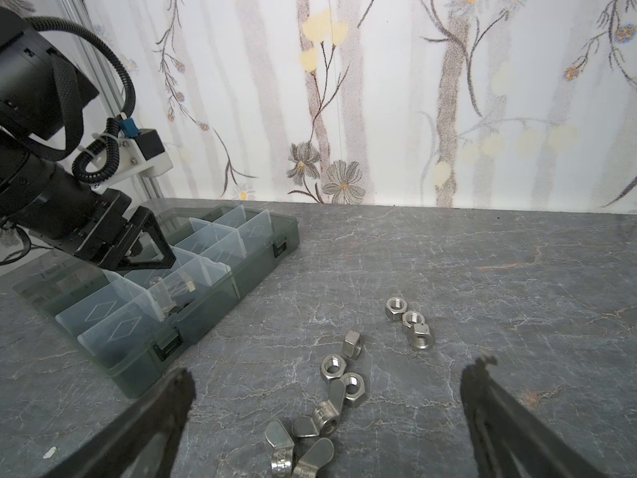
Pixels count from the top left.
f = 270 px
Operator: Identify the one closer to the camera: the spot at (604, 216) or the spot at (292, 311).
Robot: Of the spot at (604, 216) and the spot at (292, 311), the camera is closer to the spot at (292, 311).
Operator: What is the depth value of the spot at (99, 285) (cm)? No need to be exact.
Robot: The photo places the spot at (99, 285) at a depth of 38 centimeters.
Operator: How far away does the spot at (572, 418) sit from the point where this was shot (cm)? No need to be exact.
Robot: The spot at (572, 418) lies at roughly 21 centimeters from the camera.
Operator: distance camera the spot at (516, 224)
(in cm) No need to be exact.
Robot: As far as I can tell, the spot at (516, 224) is 45 centimeters from the camera.
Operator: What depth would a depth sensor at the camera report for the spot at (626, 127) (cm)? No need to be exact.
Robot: From the viewpoint of this photo, the spot at (626, 127) is 41 centimeters away.
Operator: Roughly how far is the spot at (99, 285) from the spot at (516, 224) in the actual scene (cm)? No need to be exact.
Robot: The real-world distance between the spot at (99, 285) and the spot at (516, 224) is approximately 65 centimeters.
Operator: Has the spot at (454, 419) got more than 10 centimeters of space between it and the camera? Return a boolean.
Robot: True
